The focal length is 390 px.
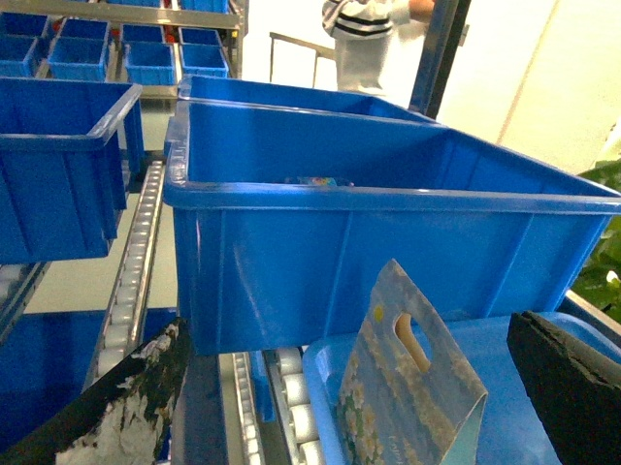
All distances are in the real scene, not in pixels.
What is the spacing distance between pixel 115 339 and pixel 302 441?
0.734ft

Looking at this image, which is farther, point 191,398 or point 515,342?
point 191,398

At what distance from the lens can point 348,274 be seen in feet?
1.137

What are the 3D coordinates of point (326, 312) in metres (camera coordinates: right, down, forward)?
(0.005, 0.066, 0.364)

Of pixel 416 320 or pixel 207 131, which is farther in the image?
pixel 207 131

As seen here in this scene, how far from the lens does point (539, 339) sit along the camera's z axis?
3.49 inches

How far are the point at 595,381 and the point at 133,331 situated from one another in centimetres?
44.6

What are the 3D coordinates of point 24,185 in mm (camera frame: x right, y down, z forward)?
(-344, -65, 450)

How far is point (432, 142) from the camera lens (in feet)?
2.334

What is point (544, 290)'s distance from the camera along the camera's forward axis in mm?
453

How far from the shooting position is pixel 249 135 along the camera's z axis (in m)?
0.597

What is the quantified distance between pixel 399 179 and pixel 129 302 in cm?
49.4

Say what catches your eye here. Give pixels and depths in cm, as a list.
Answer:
- bag (408, 388): 23.7 cm

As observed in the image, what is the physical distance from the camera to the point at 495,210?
0.360m

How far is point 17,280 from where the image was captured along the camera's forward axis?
47.9 cm

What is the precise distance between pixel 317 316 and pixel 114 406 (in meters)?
0.301

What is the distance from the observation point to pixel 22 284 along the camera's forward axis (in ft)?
1.573

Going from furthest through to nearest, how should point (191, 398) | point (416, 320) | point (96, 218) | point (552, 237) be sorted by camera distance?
1. point (96, 218)
2. point (552, 237)
3. point (191, 398)
4. point (416, 320)
